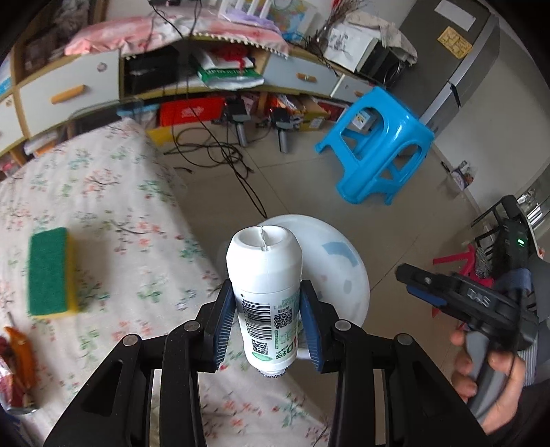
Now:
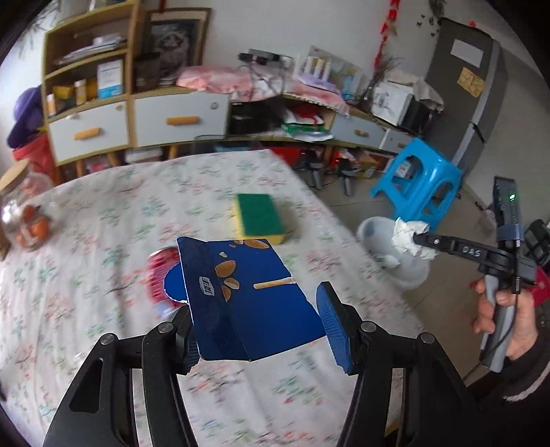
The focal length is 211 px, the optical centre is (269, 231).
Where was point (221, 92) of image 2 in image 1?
[108, 49]
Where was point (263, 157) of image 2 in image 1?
[110, 136]
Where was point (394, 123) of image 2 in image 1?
[352, 69]
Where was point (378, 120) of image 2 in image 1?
[331, 64]
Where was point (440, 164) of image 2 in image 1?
[407, 122]
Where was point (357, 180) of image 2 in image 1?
[299, 132]
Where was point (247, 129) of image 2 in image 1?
[145, 86]
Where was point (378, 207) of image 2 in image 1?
[323, 165]
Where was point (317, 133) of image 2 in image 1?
[243, 79]
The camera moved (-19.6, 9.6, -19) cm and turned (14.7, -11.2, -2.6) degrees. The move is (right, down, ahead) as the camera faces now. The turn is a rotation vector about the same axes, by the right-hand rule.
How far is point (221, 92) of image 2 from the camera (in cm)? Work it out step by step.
Match in image 1: (108, 49)
Lens distortion: too large to triangulate
Estimated depth ≈ 71.7 cm
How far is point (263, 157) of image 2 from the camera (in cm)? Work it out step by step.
Match in image 1: (110, 136)
Lens distortion: too large to triangulate
Estimated depth ≈ 53.8 cm
